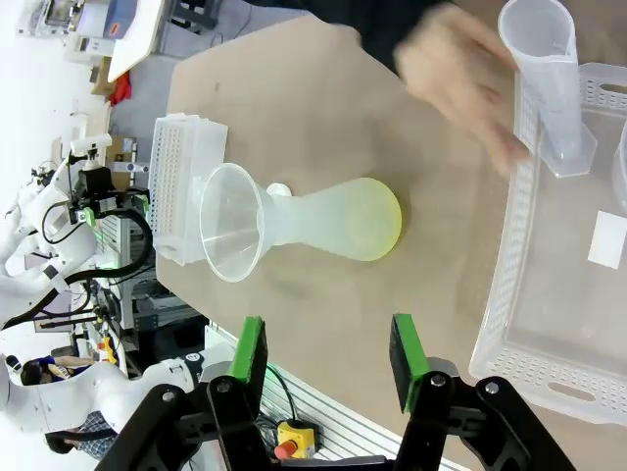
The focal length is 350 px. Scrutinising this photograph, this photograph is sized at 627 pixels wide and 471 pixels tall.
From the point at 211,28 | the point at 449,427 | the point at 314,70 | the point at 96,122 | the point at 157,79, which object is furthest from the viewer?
the point at 157,79

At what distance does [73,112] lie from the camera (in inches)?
130.79

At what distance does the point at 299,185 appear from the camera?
53.4cm

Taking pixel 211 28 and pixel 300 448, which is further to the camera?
pixel 211 28

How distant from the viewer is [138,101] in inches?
126.75

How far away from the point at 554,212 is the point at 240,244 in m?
0.315

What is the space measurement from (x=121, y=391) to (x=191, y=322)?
1699mm

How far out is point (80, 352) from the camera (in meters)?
3.159

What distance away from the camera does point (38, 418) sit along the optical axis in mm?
500

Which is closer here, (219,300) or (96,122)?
(219,300)

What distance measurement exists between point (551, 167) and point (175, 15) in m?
2.482

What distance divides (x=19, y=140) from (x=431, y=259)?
4.341 meters

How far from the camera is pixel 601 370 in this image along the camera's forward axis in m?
0.264

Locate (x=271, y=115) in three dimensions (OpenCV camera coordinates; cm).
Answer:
(-7.4, -21.1, 56.6)

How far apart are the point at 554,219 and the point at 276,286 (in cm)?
42.5

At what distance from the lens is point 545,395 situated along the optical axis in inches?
9.73

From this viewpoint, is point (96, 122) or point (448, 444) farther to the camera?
point (96, 122)

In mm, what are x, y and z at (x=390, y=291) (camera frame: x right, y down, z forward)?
(93, 63, 438)

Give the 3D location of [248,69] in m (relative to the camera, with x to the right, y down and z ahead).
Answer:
(-0.128, -0.323, 0.606)

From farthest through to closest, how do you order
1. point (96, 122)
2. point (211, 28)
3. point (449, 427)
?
point (211, 28), point (96, 122), point (449, 427)

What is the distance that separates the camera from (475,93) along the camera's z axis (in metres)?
0.239

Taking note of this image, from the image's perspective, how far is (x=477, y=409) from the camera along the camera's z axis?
9.2 centimetres

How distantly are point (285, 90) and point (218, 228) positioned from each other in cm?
32.2
